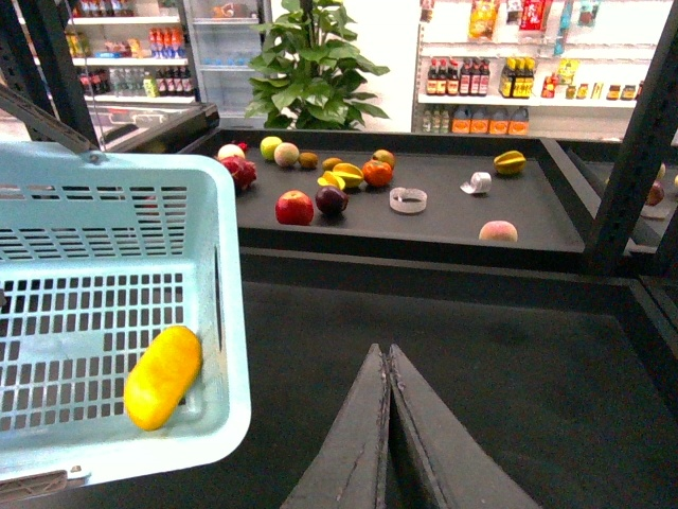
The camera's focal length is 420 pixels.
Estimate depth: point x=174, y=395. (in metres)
Close to 0.436 m.
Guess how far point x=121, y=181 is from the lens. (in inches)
Its depth is about 16.0 in.
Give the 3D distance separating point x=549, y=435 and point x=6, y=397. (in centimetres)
Estimated: 65.9 cm.
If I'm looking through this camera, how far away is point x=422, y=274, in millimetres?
Estimated at 772 mm.
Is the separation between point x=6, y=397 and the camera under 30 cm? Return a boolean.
False
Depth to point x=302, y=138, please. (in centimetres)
Somewhere near 152.9 cm.
